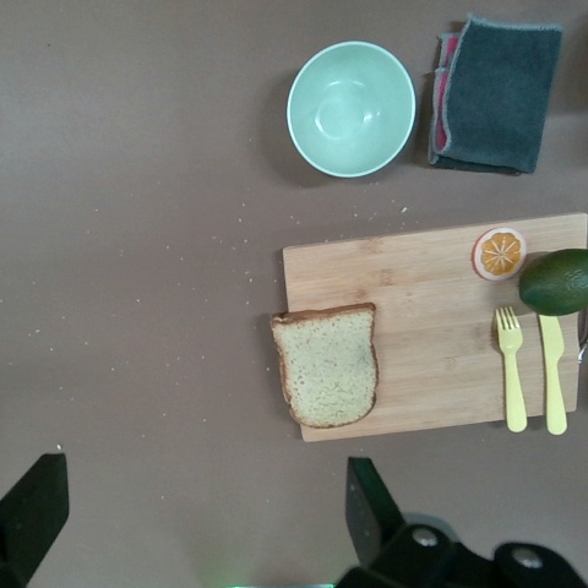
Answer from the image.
Operator: The slice is the destination. Which way should the cutting board located at (434,336) be pushed: left or right?
Robot: Left.
Operator: Which 3D move takes the slice located at (326,346) to the mint green bowl located at (350,107), stated as camera left/right, up/down and forward/back distances? Give it in m. No need to be exact.
Robot: Right: 0.02 m, up: 0.24 m and back: 0.05 m.
Operator: Is the mint green bowl located at (350,107) too wide relative to a 0.2 m gripper opening?
Robot: No.
Operator: Against the mint green bowl located at (350,107), is the cutting board located at (434,336) down or up in the picture?
Robot: Down.
Operator: Fingers open to 0.05 m. Is the slice narrow enough for them?
Robot: No.
